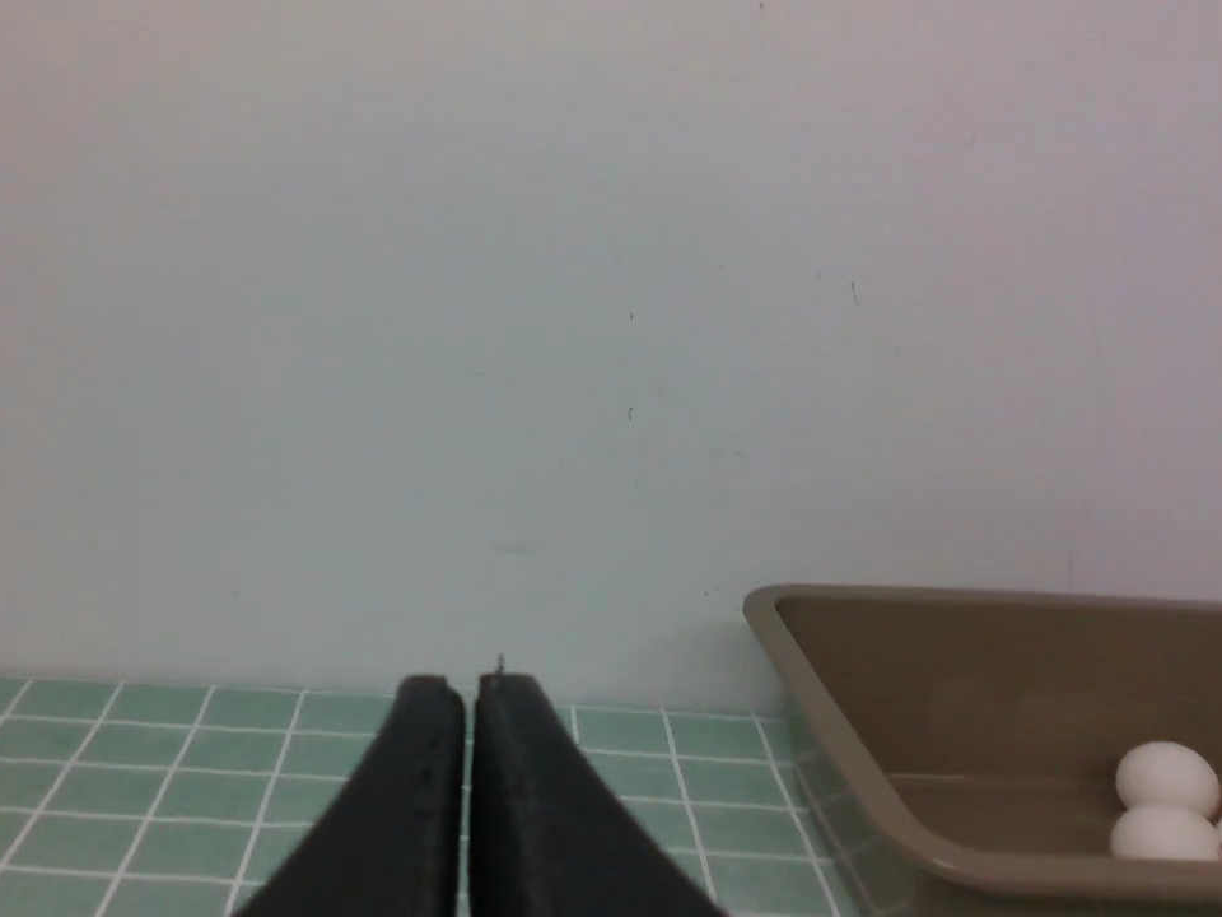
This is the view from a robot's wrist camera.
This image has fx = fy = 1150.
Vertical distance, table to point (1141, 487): 13.5 centimetres
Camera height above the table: 28.4 centimetres
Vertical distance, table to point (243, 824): 0.0 centimetres
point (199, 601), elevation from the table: 3.9 centimetres
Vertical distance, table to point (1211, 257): 24.5 centimetres
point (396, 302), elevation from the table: 19.7 centimetres
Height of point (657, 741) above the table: 0.0 centimetres
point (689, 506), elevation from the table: 10.8 centimetres
